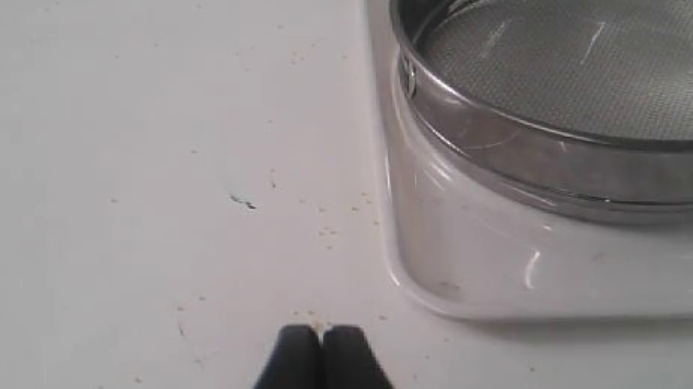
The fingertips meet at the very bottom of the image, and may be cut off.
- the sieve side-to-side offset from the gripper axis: Right by 15.1 cm.
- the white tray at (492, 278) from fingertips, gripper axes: Right by 7.0 cm, then down by 6.5 cm, then forward by 15.7 cm.
